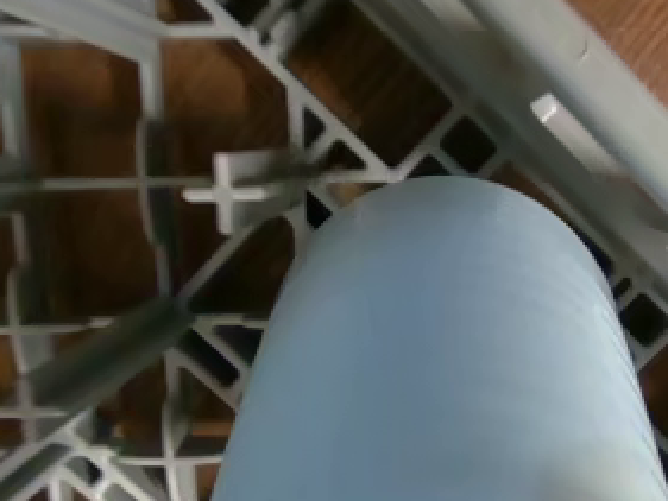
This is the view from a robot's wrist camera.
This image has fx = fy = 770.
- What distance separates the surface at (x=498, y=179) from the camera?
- 8.5 inches.
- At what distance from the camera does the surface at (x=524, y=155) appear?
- 8.2 inches.
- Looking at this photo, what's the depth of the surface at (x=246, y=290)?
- 9.0 inches.
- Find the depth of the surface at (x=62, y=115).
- 9.1 inches.
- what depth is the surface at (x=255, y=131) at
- 8.8 inches.
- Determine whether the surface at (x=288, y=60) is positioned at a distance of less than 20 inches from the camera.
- Yes.
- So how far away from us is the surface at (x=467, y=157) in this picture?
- 8.5 inches.
